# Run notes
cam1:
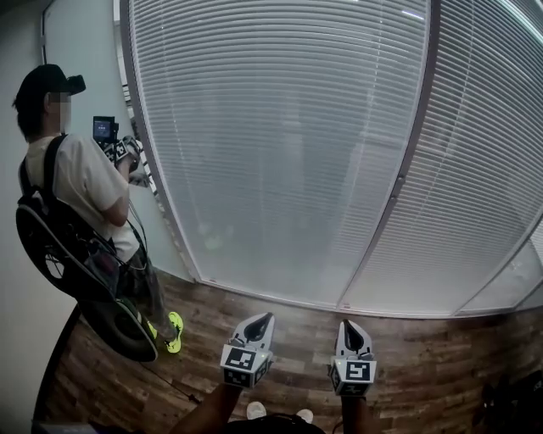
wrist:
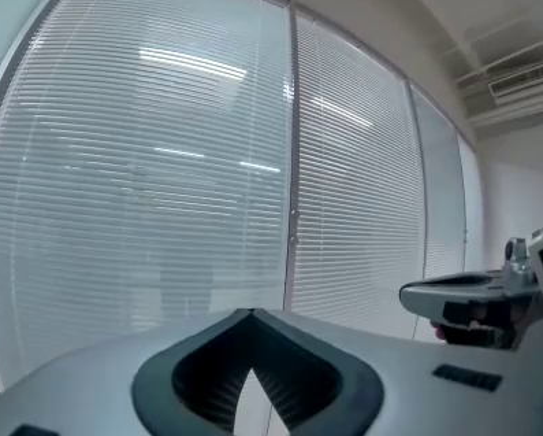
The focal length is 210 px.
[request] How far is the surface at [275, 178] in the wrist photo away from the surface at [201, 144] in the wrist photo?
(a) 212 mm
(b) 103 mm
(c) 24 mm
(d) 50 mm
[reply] (a)
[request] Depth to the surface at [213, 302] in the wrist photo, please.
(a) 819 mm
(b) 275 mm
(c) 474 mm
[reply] (c)
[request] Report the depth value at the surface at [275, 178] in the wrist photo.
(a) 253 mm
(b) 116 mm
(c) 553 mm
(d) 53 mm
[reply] (c)
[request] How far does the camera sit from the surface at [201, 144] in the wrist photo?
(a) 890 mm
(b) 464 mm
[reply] (b)
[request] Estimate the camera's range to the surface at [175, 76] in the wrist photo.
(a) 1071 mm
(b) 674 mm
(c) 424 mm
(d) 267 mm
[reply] (c)
